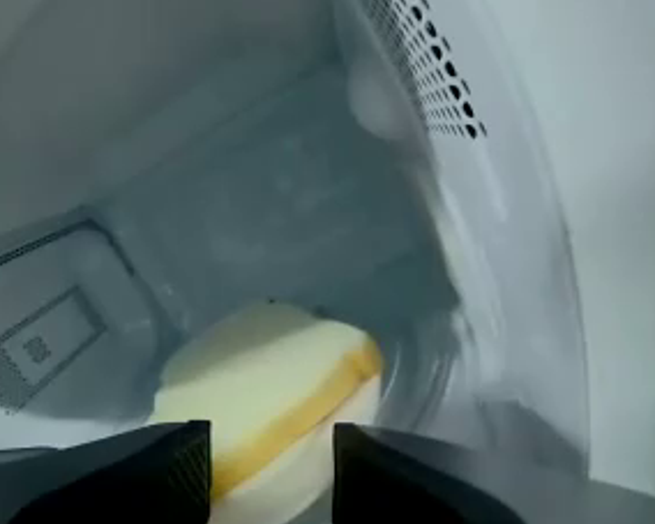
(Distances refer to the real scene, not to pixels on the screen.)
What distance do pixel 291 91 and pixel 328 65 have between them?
35mm

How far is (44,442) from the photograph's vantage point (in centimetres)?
19.2

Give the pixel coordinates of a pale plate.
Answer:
(275, 513)

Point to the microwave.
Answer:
(116, 77)

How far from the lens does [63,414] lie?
0.705 ft

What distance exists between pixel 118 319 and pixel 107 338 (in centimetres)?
2.4

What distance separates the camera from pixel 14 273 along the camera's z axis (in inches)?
8.41

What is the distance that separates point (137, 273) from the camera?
12.81 inches

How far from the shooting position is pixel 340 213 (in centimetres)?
29.5

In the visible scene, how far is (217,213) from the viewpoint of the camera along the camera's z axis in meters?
0.306

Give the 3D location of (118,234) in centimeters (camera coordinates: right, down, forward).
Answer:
(-21.2, -2.8, 31.5)

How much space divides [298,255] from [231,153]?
0.108 meters

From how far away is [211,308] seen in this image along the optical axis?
337 mm

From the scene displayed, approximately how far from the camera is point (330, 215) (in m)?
0.297

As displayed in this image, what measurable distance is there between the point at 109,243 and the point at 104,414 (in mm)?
167

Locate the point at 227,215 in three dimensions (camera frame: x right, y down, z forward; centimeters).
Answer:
(-9.1, -4.2, 30.6)
